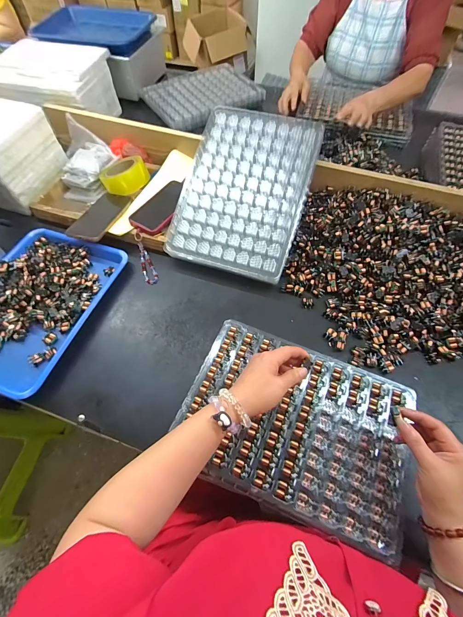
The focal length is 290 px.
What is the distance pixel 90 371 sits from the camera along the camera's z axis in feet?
1.69

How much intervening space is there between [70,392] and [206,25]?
2091 mm

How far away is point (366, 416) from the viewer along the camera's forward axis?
17.72 inches

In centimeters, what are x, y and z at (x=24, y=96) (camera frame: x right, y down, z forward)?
(-57.6, -59.1, 79.8)

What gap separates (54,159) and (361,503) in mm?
961

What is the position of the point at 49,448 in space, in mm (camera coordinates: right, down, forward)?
(-662, 513, 1043)

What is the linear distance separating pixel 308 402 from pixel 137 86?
1092 millimetres

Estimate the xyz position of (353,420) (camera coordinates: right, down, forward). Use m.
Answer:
(0.190, 0.176, 0.448)

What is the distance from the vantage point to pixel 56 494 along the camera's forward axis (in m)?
1.01

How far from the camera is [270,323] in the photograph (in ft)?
1.85

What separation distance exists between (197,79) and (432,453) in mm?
1215

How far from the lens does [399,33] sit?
2.814 ft

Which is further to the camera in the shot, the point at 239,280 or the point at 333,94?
the point at 333,94

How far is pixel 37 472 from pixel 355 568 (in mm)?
1166

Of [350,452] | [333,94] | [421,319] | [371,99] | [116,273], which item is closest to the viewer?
[350,452]

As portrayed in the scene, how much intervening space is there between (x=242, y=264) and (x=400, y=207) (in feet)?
1.17

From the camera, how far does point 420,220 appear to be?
59.6 centimetres

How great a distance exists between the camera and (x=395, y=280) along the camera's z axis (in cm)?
55.8

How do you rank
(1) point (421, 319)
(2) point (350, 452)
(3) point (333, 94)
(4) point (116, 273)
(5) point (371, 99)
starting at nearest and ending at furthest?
(2) point (350, 452)
(1) point (421, 319)
(4) point (116, 273)
(5) point (371, 99)
(3) point (333, 94)

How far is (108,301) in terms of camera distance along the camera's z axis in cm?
58.0

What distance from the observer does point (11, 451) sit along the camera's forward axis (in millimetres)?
1148

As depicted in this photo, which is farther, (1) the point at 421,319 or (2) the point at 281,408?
(1) the point at 421,319

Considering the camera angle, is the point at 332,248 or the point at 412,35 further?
the point at 412,35
